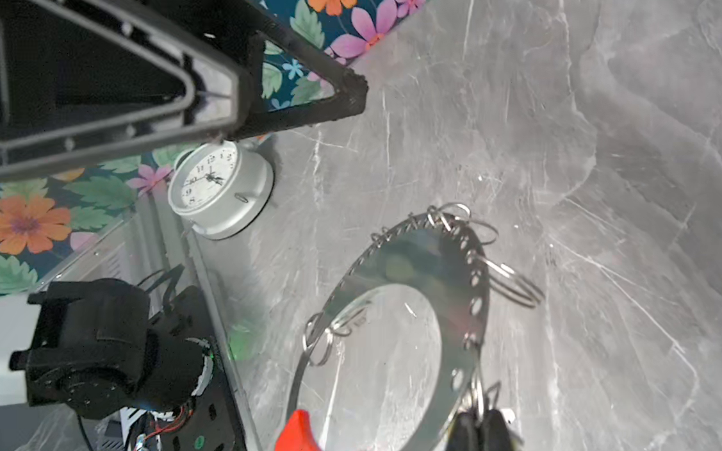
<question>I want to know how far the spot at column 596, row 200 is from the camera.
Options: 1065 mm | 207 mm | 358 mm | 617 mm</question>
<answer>358 mm</answer>
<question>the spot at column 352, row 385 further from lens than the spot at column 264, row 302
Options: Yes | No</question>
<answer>No</answer>
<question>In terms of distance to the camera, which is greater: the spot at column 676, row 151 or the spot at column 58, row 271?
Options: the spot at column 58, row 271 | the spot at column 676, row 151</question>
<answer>the spot at column 58, row 271</answer>
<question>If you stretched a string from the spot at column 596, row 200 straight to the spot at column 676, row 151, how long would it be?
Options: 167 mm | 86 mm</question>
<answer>86 mm</answer>
